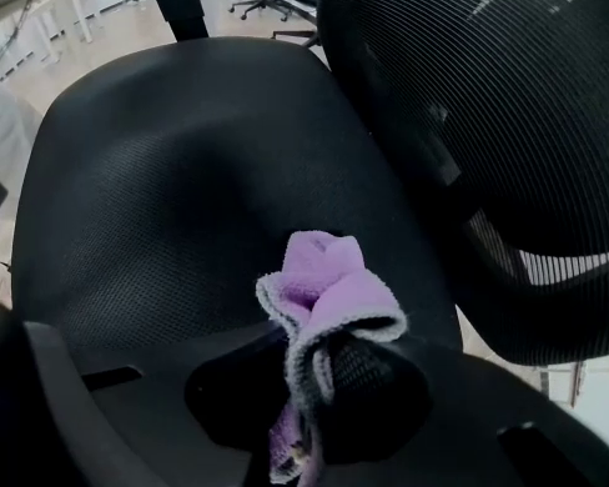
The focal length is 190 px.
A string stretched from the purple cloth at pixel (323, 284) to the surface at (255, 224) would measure 7 cm.
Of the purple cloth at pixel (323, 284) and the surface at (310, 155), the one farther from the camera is the surface at (310, 155).
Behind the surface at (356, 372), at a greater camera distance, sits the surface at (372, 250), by 8 cm.
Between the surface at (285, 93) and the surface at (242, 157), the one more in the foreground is the surface at (242, 157).
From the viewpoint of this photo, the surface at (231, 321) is 12 cm away.
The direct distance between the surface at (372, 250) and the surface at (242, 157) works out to 13 cm.
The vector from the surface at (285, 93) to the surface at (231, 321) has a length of 23 cm.
